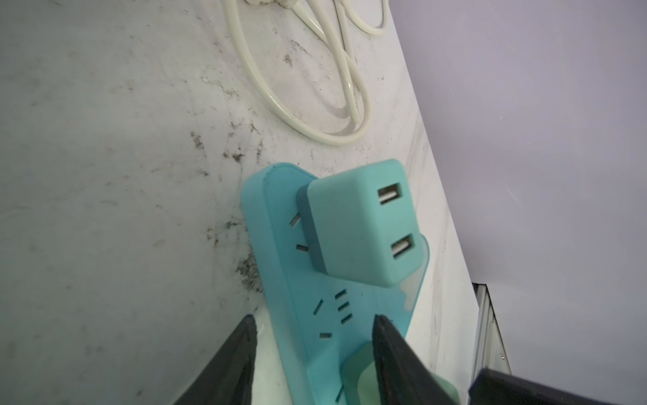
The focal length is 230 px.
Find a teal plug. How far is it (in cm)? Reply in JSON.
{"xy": [356, 206], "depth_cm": 7.8}
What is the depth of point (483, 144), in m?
0.389
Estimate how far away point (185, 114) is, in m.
0.112
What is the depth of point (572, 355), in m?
0.441
